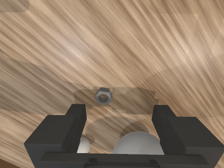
Question: Less than 30 cm between the lens and the bulb @ column 84, row 145? Return a boolean.
Answer: true

Question: Pixel column 123, row 108 is how far from the camera?
Answer: 12.8 cm

Question: Estimate the distance from the camera to pixel column 57, row 111.
Answer: 13.2 cm

Question: Checking: how far is the ball @ column 139, row 144 from my camera right now?
Answer: 10.5 cm

Question: For this image, is the camera closer to pixel column 50, row 110 or not, when compared with pixel column 22, row 151? Return a boolean.
Answer: true

